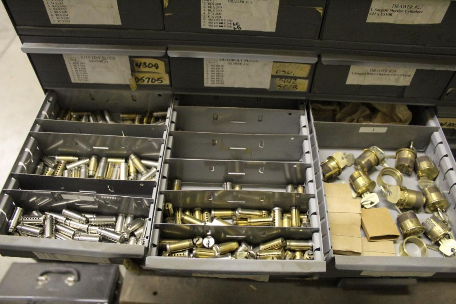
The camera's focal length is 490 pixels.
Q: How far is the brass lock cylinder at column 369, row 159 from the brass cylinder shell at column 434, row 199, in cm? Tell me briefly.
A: 11.5 centimetres
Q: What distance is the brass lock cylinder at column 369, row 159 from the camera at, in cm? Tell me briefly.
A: Around 79.4 centimetres.
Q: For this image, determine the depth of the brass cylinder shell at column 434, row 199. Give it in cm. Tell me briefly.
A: Roughly 74.7 centimetres.
